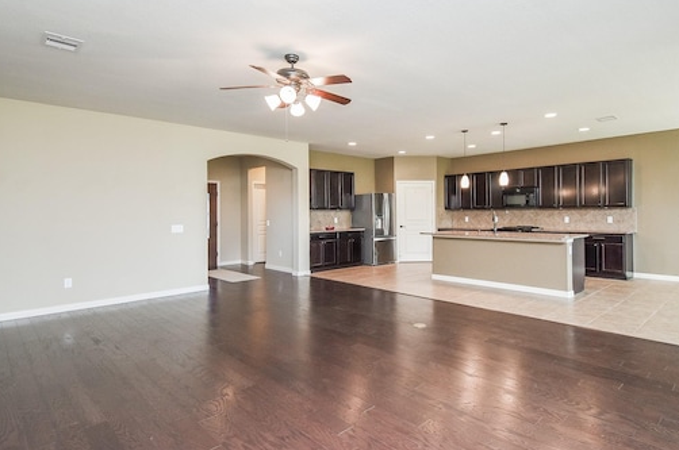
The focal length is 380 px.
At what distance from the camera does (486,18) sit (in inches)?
109

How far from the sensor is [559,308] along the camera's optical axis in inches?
191

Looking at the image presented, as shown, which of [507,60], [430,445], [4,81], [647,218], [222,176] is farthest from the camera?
[222,176]

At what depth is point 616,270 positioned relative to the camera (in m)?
6.65

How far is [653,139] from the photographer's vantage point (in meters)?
6.58

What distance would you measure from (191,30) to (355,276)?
568 centimetres

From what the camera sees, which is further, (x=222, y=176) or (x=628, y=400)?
(x=222, y=176)

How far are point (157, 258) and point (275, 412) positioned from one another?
14.7 feet

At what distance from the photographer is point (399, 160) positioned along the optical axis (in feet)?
32.3

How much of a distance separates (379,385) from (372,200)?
21.5 ft

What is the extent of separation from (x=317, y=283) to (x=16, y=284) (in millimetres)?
4187

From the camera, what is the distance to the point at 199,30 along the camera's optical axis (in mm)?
3095

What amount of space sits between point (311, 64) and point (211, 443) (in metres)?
3.18

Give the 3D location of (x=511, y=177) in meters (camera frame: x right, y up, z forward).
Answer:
(3.99, 1.09, 8.49)

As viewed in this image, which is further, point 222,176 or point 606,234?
point 222,176

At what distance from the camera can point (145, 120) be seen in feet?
20.0

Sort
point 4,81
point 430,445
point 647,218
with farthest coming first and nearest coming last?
1. point 647,218
2. point 4,81
3. point 430,445

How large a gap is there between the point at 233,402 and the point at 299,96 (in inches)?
136

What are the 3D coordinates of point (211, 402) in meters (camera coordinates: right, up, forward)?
(-0.87, -1.23, 2.78)

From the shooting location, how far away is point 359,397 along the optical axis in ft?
8.95

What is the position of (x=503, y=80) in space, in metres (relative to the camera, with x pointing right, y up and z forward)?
(1.83, 1.60, 4.08)

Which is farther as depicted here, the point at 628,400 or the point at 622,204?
the point at 622,204

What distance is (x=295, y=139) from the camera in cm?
767
